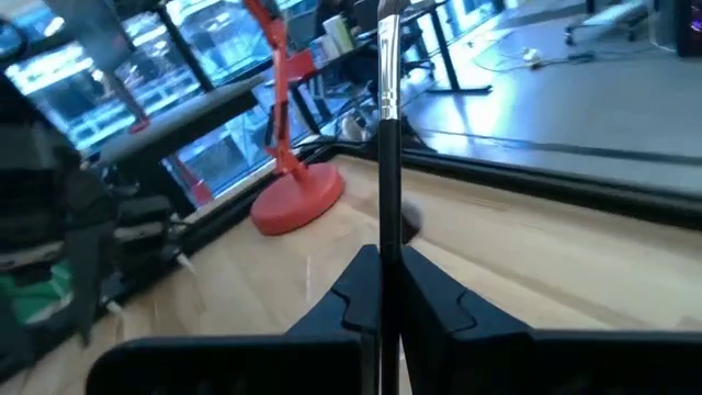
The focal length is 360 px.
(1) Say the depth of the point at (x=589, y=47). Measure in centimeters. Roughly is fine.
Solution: 269 centimeters from the camera.
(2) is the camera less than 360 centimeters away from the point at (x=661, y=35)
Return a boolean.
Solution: True
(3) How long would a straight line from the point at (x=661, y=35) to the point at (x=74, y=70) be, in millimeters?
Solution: Close to 4310 millimeters.
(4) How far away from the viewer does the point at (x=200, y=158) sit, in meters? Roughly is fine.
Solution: Maybe 3.26 meters.
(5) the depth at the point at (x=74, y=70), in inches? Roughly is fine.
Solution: Estimated at 112 inches.
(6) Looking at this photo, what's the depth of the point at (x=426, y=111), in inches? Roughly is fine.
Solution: Close to 121 inches.
